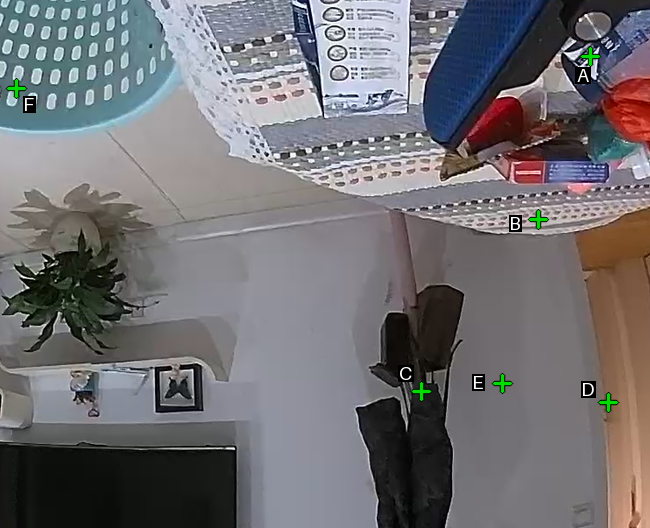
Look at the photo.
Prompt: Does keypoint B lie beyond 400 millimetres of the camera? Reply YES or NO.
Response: YES.

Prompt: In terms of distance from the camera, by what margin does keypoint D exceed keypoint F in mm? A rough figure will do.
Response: 2698

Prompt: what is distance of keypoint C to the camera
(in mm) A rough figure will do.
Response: 1431

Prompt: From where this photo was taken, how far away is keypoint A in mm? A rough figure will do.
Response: 265

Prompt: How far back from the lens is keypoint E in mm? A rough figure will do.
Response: 1802

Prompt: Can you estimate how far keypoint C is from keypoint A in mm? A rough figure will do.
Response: 1257

